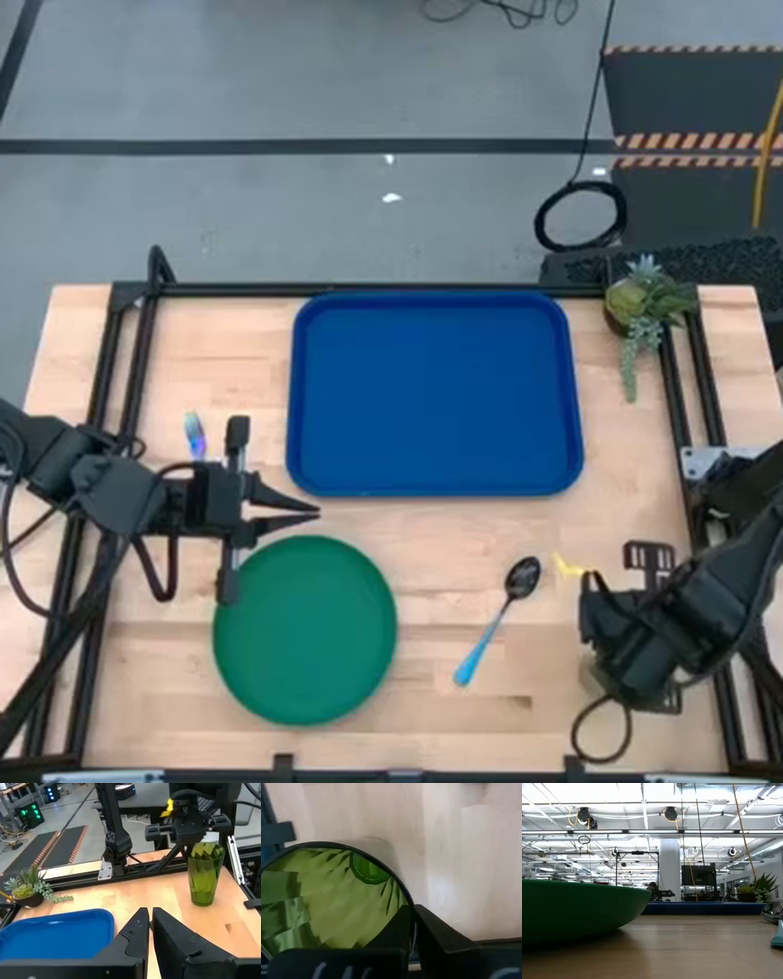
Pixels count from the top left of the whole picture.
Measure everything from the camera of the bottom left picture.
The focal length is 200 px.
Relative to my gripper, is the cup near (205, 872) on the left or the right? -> The answer is right.
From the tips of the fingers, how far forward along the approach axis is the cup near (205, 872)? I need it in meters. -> I'd say 0.365 m.
